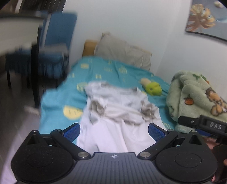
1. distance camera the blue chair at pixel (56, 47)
Depth: 105 centimetres.
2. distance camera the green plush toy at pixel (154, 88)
Depth: 69 centimetres.
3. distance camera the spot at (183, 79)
Depth: 46 centimetres.
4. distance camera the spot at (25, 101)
Depth: 80 centimetres.
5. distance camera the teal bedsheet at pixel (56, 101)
Depth: 38 centimetres.
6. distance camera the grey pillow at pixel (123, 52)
Depth: 111 centimetres.
